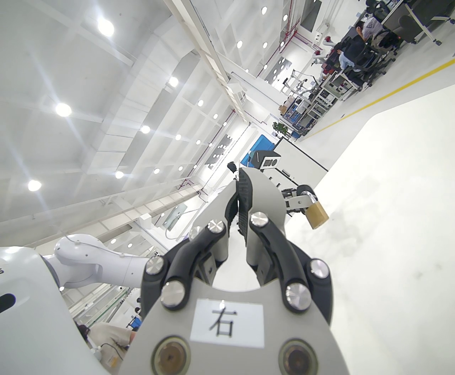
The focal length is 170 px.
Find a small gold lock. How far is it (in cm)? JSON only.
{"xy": [316, 215], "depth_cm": 32.9}
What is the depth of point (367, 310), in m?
0.200
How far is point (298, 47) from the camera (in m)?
5.917
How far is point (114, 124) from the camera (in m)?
3.061
